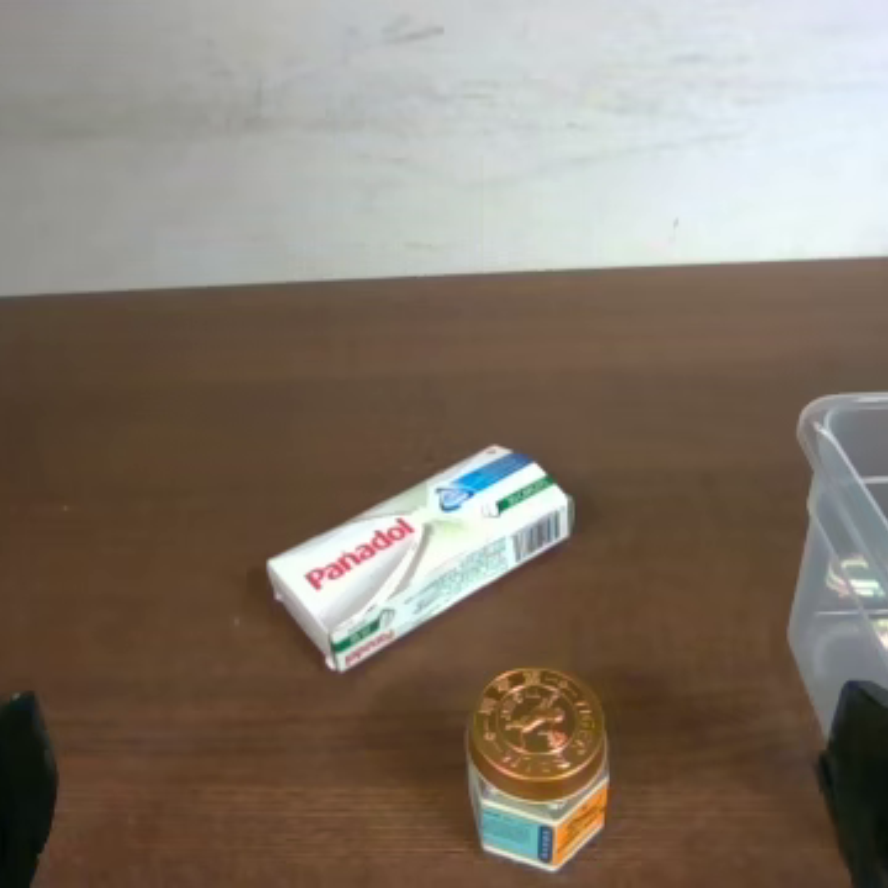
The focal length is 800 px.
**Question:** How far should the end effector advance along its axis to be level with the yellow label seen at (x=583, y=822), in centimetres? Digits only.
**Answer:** 9.0

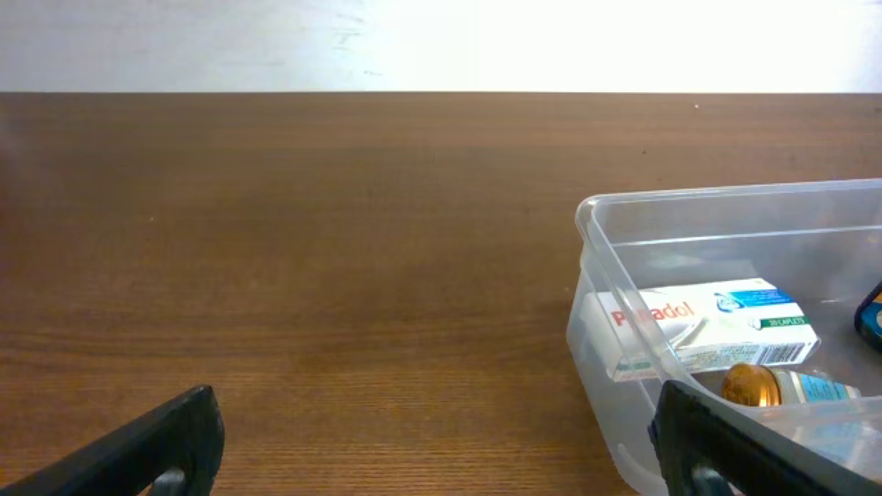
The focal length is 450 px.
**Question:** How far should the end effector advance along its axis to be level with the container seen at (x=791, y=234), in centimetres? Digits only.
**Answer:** 18.1

